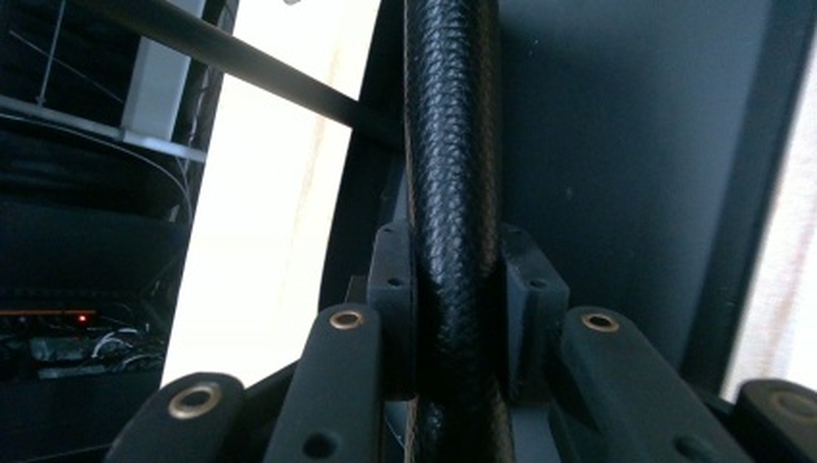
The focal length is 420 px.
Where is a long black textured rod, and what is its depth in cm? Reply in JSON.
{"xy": [461, 429], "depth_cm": 8.3}
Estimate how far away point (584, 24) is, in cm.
16.4
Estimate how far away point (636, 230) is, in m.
0.14
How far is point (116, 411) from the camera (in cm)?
129.1
